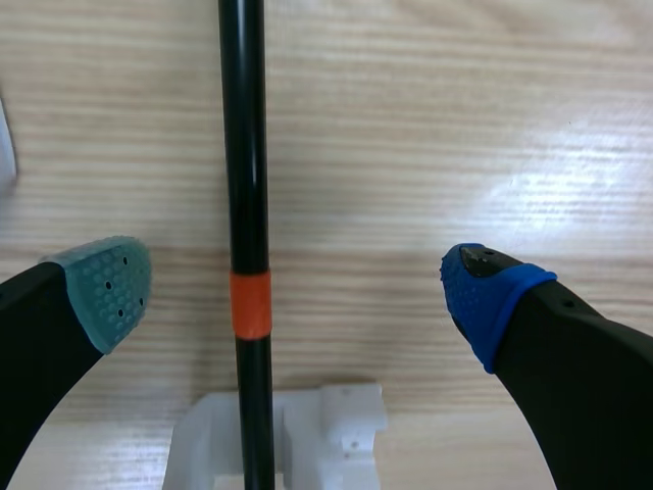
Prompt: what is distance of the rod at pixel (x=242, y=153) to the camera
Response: 110 mm

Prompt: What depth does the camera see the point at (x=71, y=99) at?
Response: 120 mm

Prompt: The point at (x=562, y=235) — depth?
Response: 162 mm

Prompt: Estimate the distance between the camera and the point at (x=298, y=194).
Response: 141 mm

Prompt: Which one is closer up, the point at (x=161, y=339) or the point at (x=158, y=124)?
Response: the point at (x=158, y=124)

